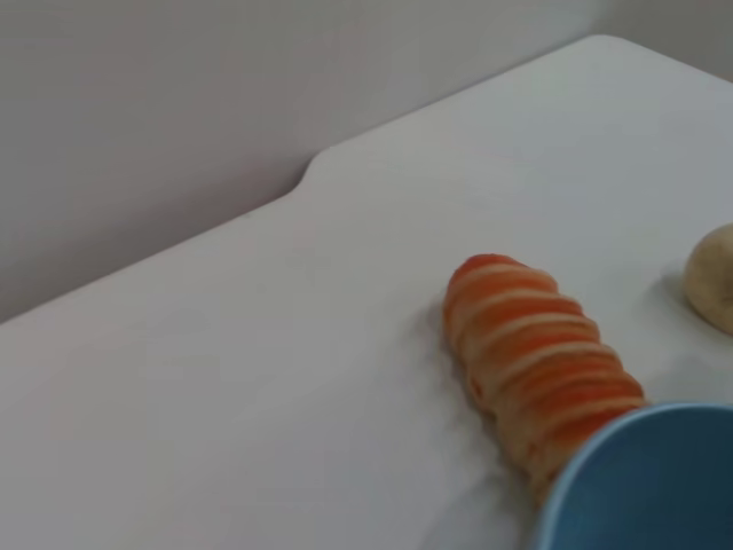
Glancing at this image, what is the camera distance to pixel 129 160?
13.96 inches

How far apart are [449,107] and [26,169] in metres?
0.32

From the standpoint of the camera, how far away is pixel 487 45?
1.786 feet

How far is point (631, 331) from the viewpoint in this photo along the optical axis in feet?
1.19

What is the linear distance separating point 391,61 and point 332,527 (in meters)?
0.32

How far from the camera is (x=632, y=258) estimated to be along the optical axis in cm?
41.0

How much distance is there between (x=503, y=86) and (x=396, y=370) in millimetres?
327

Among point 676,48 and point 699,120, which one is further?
point 676,48

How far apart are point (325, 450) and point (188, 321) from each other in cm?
9.7

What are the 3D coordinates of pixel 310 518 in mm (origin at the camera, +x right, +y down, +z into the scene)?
(-18, 91, 265)

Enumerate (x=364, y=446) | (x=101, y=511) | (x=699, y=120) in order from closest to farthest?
1. (x=101, y=511)
2. (x=364, y=446)
3. (x=699, y=120)

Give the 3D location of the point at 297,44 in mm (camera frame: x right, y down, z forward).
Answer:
(-35, -132, 395)

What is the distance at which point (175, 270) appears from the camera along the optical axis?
14.27 inches

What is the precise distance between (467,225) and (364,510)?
0.664 ft

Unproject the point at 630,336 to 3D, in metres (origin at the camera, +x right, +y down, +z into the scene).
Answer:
(0.139, 0.030, 0.360)

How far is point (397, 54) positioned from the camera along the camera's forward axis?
1.536ft

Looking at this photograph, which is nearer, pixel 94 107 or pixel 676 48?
pixel 94 107

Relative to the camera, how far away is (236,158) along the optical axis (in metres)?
0.41

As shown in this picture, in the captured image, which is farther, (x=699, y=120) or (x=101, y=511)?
(x=699, y=120)

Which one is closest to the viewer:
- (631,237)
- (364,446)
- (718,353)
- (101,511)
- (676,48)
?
(101,511)

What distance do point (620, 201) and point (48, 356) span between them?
0.35 m

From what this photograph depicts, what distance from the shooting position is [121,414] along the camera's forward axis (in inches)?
11.50

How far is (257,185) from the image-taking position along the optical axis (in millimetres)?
434
